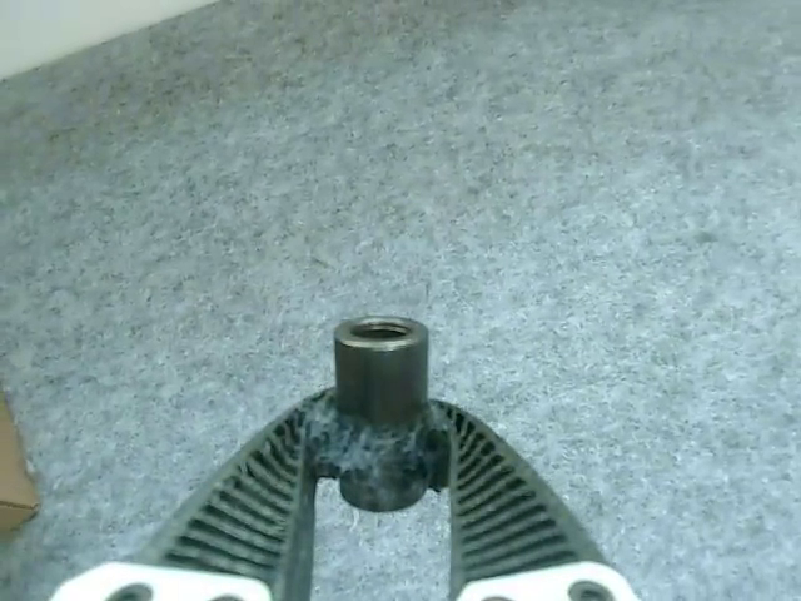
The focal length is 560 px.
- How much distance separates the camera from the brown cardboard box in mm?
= 213
